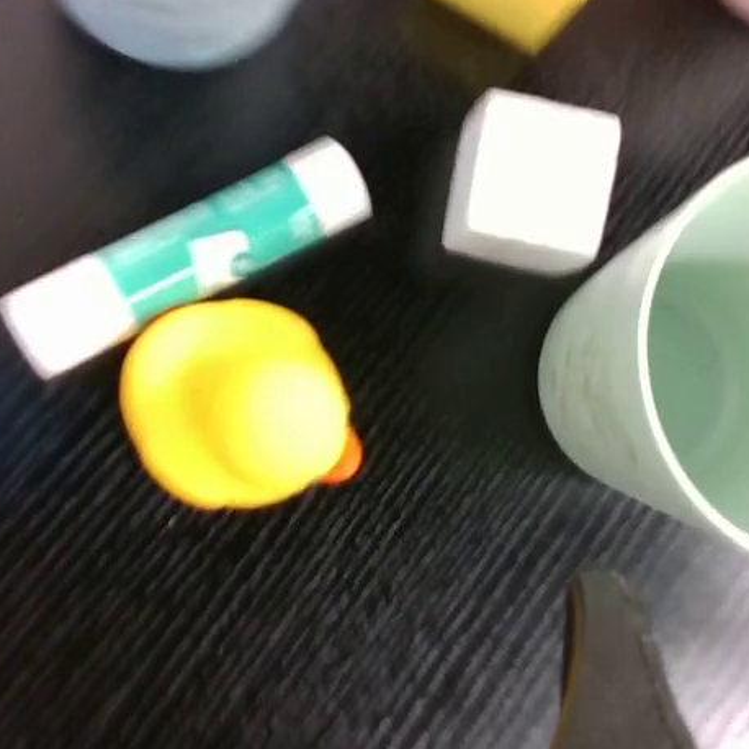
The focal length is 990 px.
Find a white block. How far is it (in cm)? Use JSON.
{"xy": [533, 177], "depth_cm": 23.0}
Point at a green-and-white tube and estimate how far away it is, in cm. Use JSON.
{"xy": [192, 257], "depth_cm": 22.6}
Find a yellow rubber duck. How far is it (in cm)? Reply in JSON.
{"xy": [231, 404], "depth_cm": 20.4}
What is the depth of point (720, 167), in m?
0.272
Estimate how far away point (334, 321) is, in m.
0.249
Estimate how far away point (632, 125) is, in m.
0.267
